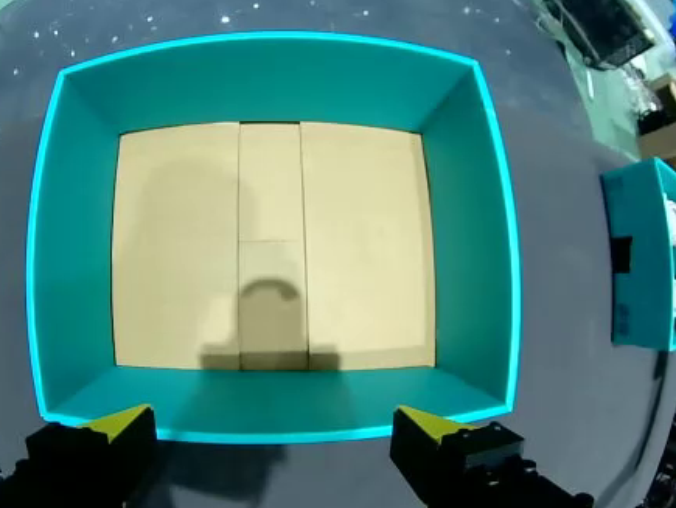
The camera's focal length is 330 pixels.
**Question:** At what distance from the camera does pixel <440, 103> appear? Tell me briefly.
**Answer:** About 31.0 cm from the camera.

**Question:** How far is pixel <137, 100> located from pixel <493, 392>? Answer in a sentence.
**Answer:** They're about 42.1 cm apart.

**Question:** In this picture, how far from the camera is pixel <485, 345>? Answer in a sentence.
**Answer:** That's 25.8 cm.

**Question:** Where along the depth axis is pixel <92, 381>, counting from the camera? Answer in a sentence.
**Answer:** I'd say 22.8 cm.

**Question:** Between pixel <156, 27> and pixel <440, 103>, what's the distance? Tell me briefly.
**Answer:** About 39.0 cm apart.

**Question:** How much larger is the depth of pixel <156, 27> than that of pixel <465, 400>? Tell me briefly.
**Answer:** Looks like 9.6 cm.

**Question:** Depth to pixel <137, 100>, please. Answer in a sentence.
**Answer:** Pixel <137, 100> sits about 25.6 cm away.

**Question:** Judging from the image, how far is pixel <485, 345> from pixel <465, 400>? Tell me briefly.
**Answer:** Close to 5.0 cm.

